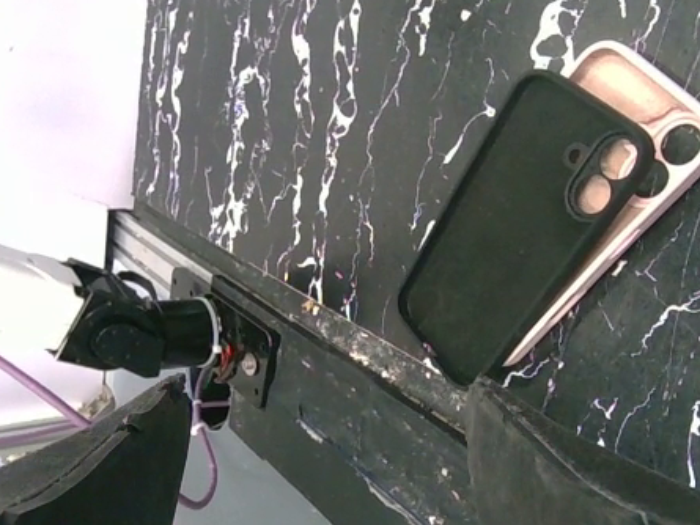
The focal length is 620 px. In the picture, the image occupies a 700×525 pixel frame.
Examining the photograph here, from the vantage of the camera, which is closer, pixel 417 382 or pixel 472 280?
pixel 472 280

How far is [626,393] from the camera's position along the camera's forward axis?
0.27 metres

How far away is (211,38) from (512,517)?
55.6cm

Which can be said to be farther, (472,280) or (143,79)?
(143,79)

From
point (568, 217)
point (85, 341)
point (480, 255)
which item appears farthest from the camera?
point (85, 341)

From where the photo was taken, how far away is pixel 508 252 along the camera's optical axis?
0.999 ft

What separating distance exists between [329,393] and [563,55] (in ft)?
0.88

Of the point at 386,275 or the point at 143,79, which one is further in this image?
the point at 143,79

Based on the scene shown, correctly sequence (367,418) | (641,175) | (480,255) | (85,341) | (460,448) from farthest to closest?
(85,341), (367,418), (460,448), (480,255), (641,175)

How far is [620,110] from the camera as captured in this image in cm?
27.5

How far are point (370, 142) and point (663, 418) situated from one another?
239mm

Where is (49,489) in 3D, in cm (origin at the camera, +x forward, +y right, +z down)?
(7.8, -4.0, 3.0)

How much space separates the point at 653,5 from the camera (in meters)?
0.27

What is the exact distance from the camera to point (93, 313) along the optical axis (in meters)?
0.46

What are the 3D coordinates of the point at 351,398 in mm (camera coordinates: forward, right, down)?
(428, 1, 96)

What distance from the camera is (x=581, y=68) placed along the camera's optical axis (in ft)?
0.93

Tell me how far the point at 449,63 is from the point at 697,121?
0.474ft

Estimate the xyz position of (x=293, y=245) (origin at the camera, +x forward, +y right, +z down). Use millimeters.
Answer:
(477, -44, -12)

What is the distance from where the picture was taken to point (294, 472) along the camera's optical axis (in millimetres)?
477

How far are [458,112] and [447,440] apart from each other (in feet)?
0.62

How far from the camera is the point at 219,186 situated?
22.47 inches

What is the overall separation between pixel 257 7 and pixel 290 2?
4.9 centimetres

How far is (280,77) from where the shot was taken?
19.25 inches
